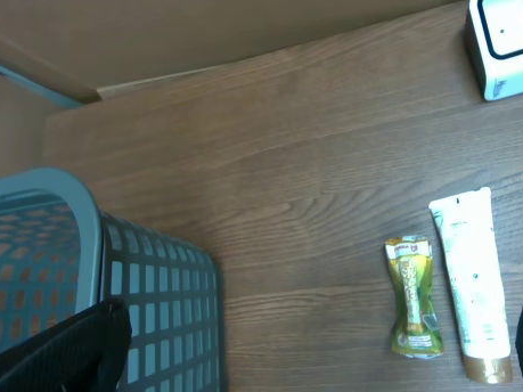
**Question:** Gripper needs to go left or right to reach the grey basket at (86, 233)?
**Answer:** left

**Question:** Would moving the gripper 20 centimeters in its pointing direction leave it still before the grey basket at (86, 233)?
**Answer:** Nope

